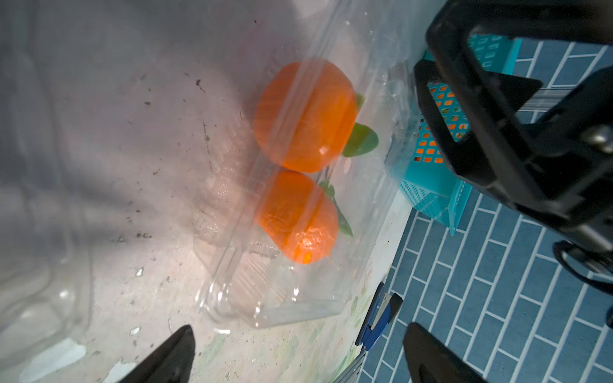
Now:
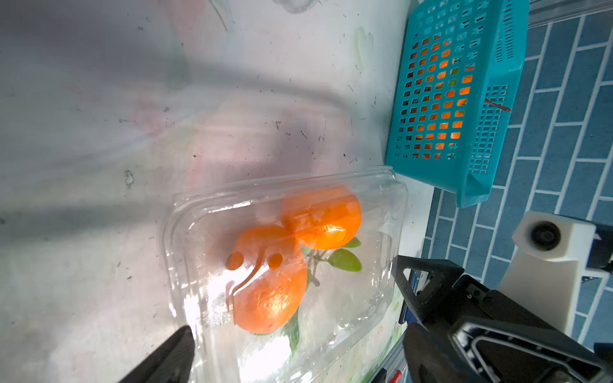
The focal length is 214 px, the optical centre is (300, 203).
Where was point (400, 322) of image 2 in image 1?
[357, 343]
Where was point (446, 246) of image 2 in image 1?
[408, 277]
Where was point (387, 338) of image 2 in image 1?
[342, 357]
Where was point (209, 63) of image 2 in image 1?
out of view
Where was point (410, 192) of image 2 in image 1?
[392, 210]
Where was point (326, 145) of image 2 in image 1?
hidden
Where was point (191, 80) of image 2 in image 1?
out of view
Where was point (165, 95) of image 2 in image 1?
out of view
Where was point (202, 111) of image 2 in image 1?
out of view
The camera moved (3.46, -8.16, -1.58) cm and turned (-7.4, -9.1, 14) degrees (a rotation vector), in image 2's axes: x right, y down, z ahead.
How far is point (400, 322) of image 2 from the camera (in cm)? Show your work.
Same point in image 1: (357, 343)
Lens distortion: small, but non-square pixels can throw off triangulation
Depth by eye ≈ 56.2 cm
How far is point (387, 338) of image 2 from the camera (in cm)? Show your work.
Same point in image 1: (342, 357)
Lens distortion: small, but non-square pixels can throw off triangulation
Depth by eye ≈ 52.1 cm
